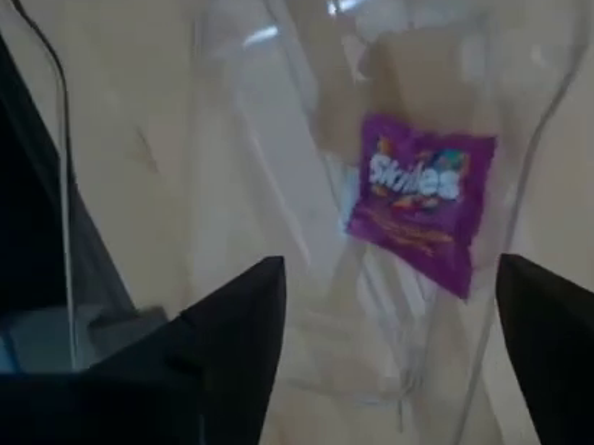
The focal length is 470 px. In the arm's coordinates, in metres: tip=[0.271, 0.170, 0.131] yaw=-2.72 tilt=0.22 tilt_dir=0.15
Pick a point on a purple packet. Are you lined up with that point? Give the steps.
Purple packet: at (416, 211)
Where the gripper would land: (414, 152)
Gap right in the picture ≈ 0.003 m
Gap up in the picture ≈ -0.029 m
Picture right, in the arm's axes = (cos(yaw), sin(yaw)) = (cos(-2.72), sin(-2.72)) = (-0.912, -0.409)
Picture up, in the arm's axes = (-sin(yaw), cos(yaw)) = (0.409, -0.912)
Move = gap right · picture right + gap up · picture up = 0.003 · (-0.912, -0.409) + (-0.029) · (0.409, -0.912) = (-0.015, 0.025) m
Goal = tip + move = (0.271, 0.170) + (-0.015, 0.025) = (0.256, 0.195) m
Distance to move = √((-0.015)² + 0.025²) = 0.029 m
Lined up (within 0.02 m)? 0.029 ≥ 0.02, so no
